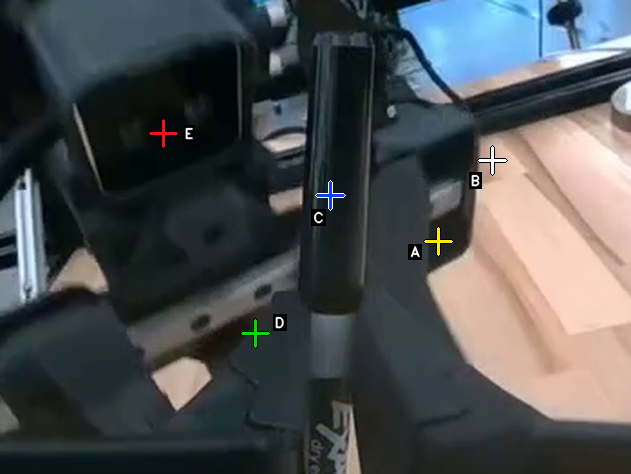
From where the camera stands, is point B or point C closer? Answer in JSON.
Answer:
{"answer": "point C"}
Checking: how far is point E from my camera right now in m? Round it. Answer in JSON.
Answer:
{"answer_m": 0.15}
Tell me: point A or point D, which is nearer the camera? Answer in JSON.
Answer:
{"answer": "point D"}
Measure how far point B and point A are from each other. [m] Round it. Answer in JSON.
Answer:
{"answer_m": 0.36}
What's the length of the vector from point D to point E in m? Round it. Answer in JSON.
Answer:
{"answer_m": 0.08}
